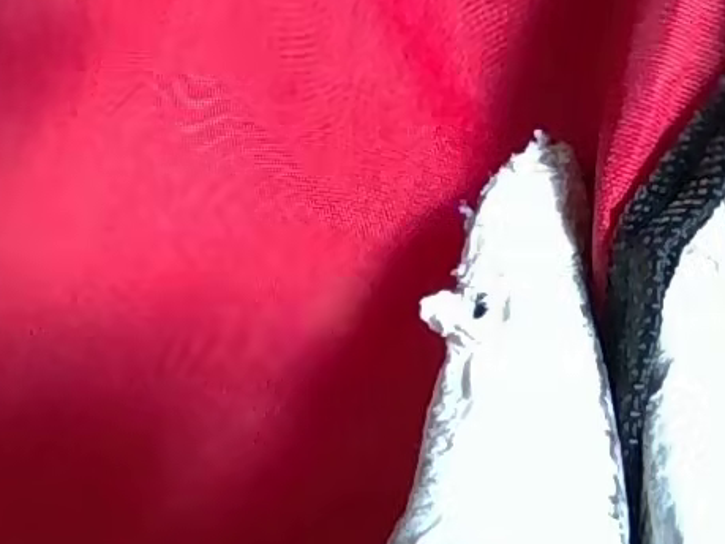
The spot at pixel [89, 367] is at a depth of 21cm.
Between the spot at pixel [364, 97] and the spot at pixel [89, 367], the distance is 8cm.
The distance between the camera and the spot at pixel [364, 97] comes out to 18cm.
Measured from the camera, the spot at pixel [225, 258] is 19cm away.
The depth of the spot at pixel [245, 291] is 19cm.
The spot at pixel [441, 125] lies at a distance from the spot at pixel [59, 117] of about 8cm.
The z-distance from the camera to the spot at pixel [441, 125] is 17cm.
